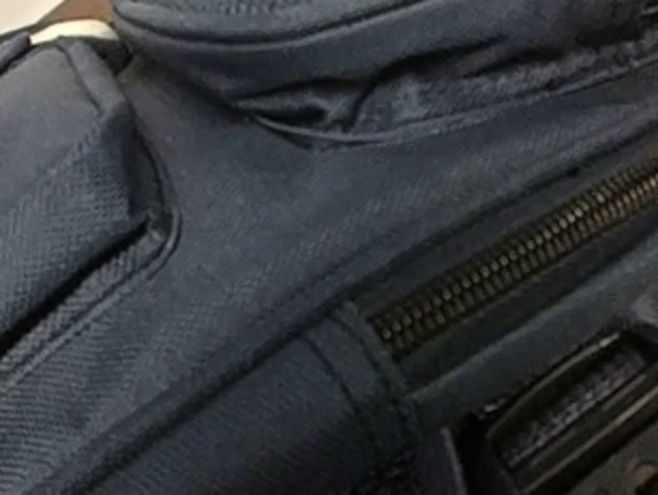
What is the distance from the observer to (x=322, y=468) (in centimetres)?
8.6

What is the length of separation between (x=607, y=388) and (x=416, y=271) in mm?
30

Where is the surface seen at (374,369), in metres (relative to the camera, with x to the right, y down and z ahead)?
(0.005, 0.015, 0.088)

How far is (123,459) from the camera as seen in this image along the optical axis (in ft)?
0.27

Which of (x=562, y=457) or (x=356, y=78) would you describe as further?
(x=356, y=78)

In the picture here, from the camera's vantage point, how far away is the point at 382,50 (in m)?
0.10

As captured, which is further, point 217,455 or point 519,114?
point 519,114

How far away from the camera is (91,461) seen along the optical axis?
8.0cm

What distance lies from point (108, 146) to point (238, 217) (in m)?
0.02

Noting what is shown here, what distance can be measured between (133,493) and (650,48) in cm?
10.9

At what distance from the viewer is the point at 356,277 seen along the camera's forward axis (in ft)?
0.30

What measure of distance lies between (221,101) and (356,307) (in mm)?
46

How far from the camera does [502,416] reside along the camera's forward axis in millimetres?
91

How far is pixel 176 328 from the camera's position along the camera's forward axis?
0.09m

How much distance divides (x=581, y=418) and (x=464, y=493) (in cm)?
1.8

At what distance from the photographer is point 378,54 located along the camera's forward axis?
10.5cm

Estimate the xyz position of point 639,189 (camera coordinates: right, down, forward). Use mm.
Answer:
(47, -9, 102)

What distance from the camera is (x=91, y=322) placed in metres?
0.09

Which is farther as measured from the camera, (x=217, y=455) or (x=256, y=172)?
(x=256, y=172)

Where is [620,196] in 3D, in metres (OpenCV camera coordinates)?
(0.043, -0.008, 0.101)

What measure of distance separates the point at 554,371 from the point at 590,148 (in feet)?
0.11
